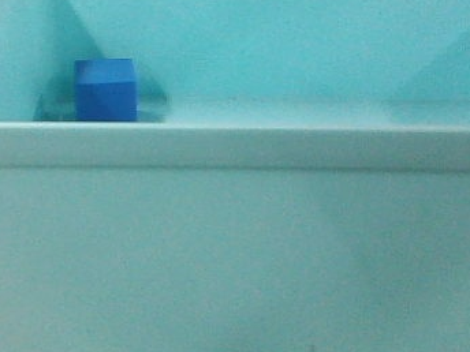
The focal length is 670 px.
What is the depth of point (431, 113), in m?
0.418
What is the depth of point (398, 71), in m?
0.426
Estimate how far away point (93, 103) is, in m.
0.380
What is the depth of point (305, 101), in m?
0.429
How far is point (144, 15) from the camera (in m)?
0.419
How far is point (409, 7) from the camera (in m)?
0.412
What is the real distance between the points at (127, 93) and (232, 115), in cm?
7.5
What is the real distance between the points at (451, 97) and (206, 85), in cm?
15.6
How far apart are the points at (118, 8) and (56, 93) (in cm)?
6.8
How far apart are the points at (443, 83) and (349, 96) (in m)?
0.060
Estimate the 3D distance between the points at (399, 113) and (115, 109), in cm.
17.9
